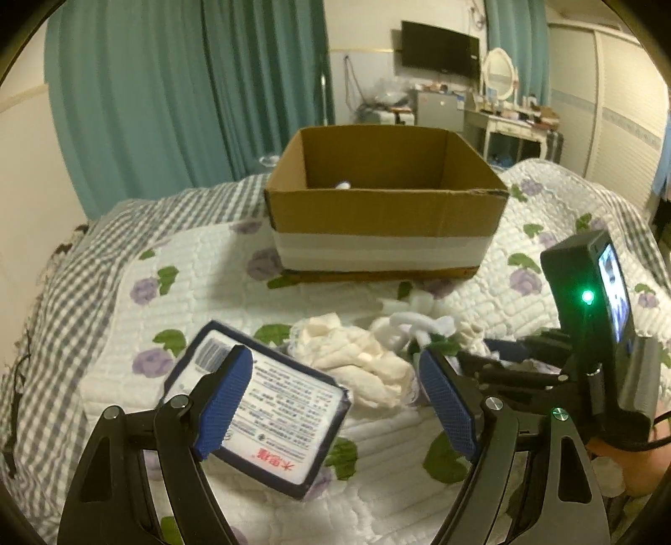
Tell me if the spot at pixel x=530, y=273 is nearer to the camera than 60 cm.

yes

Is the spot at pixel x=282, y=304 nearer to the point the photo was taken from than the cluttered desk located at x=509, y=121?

yes

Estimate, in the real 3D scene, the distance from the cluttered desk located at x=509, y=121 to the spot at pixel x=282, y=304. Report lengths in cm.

I'd say 217.0 cm.

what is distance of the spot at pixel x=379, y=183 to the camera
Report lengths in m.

Its depth is about 0.352 m.

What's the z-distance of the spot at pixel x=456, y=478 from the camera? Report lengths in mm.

It's about 123 mm away.

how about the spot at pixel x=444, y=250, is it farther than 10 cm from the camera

yes

